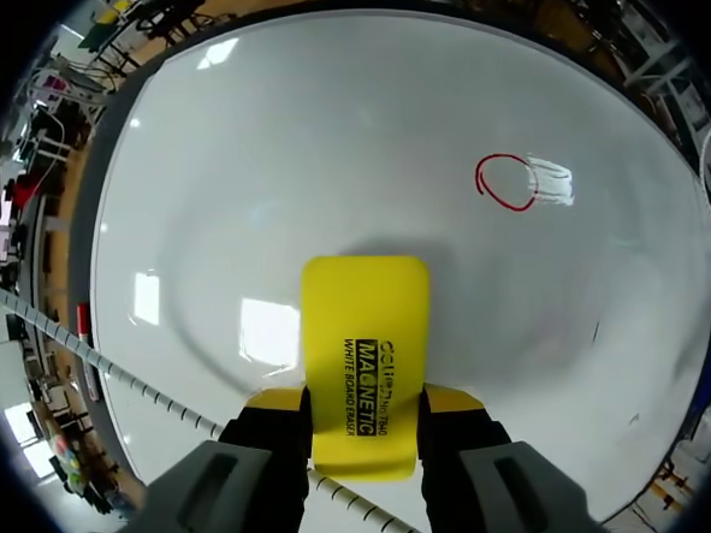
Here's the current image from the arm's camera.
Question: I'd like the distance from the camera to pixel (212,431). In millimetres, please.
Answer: Around 120 mm.

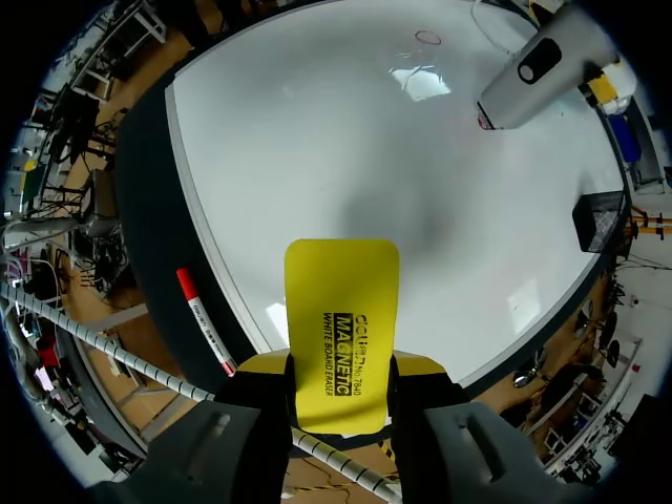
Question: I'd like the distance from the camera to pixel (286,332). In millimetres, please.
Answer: Around 205 mm.

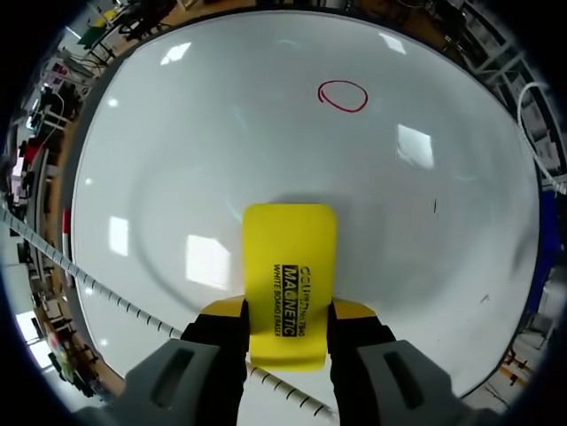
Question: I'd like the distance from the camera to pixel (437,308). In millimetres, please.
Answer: Around 112 mm.

